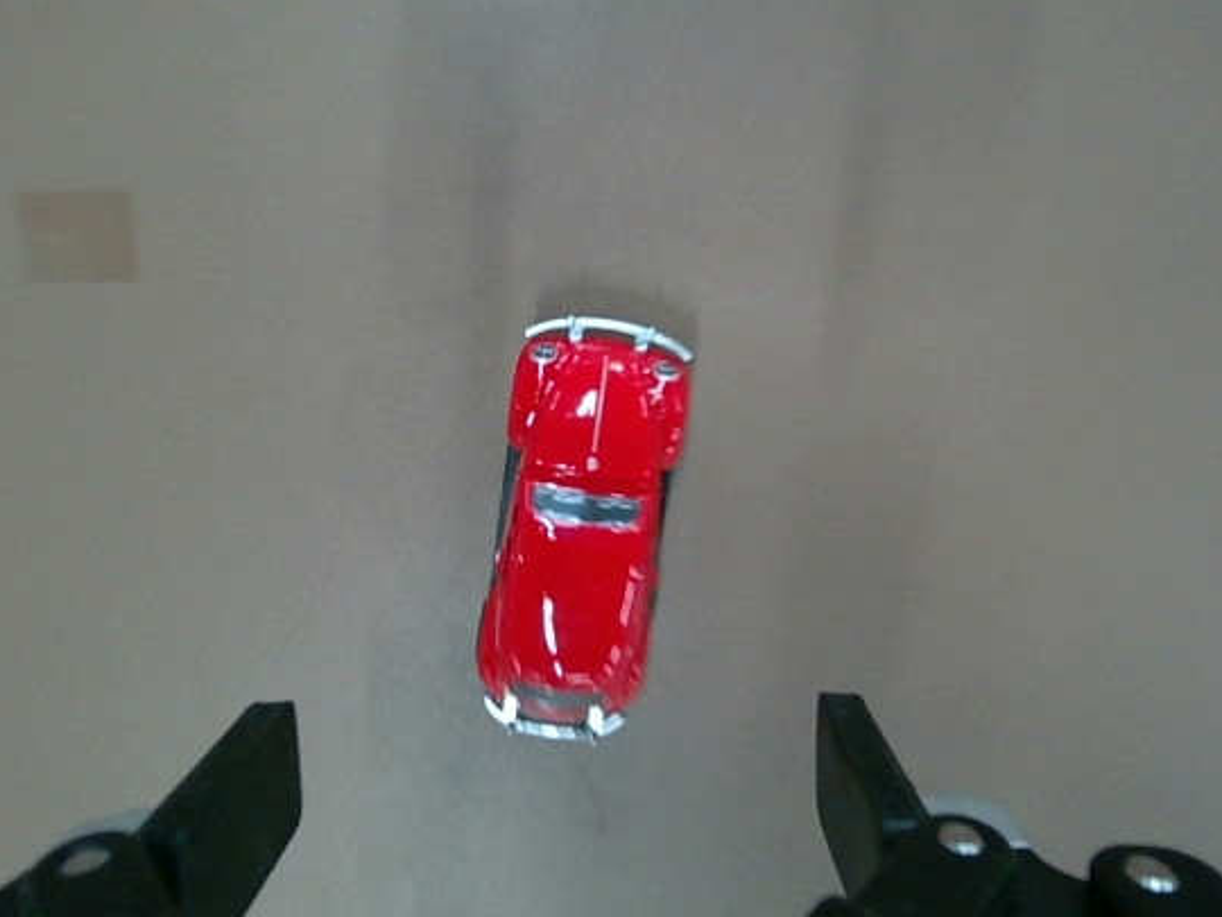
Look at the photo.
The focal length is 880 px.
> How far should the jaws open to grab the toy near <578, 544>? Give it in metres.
about 0.041 m
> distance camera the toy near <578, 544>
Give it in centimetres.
about 21.6 cm
